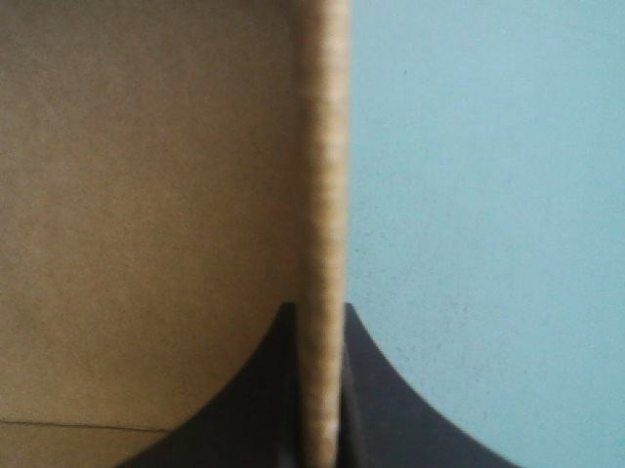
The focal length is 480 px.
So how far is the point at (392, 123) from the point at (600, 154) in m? 0.176
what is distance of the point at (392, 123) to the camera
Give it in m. 0.392
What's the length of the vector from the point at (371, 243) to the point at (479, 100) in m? 0.155
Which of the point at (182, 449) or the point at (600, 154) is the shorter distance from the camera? point at (182, 449)
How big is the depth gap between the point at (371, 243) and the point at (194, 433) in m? 0.300
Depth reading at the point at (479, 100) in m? 0.405
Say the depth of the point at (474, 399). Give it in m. 0.347
